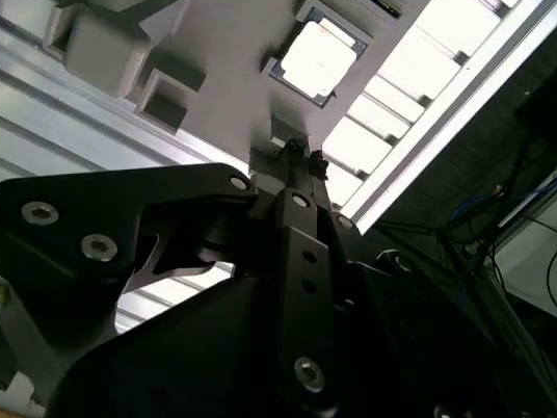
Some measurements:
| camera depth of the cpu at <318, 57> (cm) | 28.9 |
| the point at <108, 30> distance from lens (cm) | 16.1 |
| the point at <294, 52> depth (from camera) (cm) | 28.7 |
